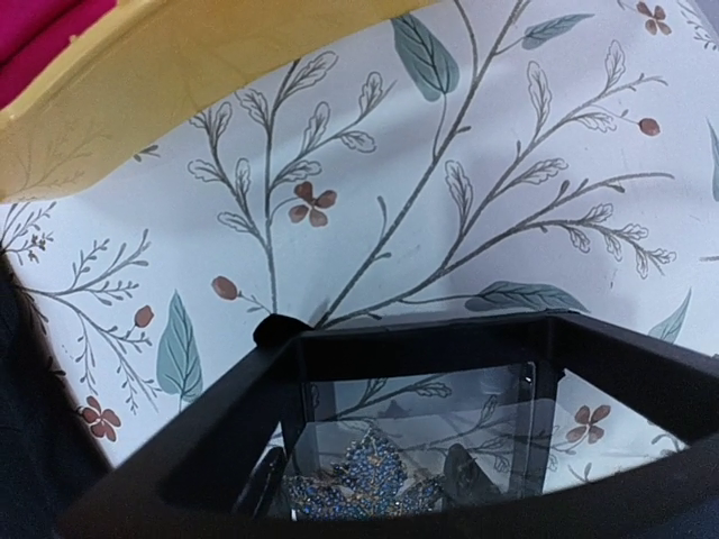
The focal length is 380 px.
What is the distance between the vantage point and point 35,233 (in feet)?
0.35

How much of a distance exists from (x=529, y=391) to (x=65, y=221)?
0.16 m

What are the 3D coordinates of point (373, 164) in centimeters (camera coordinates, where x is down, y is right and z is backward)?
(-2.6, 0.3, -9.4)

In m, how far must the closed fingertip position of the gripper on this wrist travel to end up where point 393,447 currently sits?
0.01

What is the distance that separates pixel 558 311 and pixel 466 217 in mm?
35

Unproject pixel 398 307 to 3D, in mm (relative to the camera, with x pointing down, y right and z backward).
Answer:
(10, 9, -96)

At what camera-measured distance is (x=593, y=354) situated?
7.0 cm

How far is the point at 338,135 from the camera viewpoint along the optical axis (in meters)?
0.09

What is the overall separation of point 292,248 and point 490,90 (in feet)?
0.22

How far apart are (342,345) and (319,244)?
1.02 inches

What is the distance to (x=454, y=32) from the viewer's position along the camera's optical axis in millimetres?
89

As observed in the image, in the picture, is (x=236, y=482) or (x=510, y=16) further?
(x=510, y=16)

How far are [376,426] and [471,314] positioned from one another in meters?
0.04

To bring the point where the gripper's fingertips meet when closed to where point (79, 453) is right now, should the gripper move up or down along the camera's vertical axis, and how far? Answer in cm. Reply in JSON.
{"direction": "down", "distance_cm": 1.8}

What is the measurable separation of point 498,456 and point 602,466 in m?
0.04

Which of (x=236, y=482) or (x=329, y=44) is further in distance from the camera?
(x=329, y=44)

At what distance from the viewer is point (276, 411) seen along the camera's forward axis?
0.08 meters

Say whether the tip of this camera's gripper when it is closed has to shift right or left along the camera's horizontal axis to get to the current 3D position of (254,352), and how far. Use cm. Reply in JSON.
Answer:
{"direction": "left", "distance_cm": 2.7}

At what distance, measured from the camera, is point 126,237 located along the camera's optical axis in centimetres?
10.2

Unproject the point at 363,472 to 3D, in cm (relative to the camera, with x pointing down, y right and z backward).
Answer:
(5.6, 0.1, -9.5)

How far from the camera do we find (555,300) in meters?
0.09

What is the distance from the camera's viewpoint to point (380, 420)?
0.327 feet

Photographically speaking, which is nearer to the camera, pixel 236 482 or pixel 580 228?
pixel 236 482

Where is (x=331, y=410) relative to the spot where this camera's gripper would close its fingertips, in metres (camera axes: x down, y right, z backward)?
(-0.013, -0.009, -0.007)

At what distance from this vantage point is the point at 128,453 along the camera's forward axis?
109 millimetres
